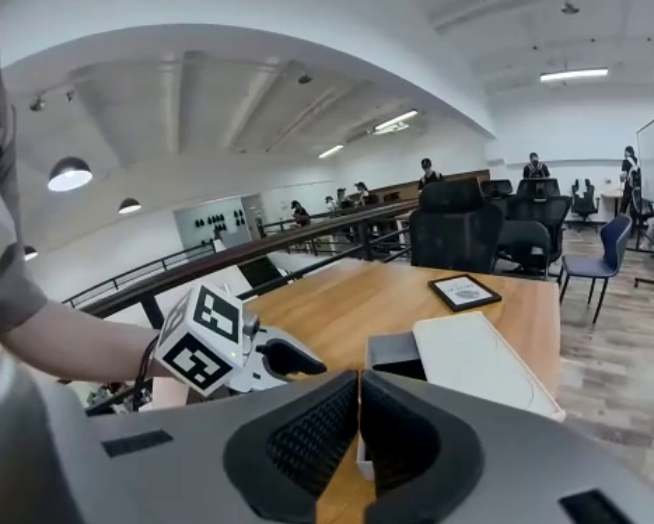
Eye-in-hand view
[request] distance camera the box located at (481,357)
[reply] 24.0 centimeters
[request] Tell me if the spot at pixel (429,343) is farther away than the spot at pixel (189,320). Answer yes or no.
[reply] Yes
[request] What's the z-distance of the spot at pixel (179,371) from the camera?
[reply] 17.8 centimeters
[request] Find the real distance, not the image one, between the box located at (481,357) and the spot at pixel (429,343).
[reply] 8.4 centimeters
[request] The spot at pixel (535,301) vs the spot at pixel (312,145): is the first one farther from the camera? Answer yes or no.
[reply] No
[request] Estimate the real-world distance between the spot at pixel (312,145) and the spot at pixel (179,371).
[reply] 631.9 centimeters
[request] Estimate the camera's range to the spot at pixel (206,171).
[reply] 526.0 centimeters
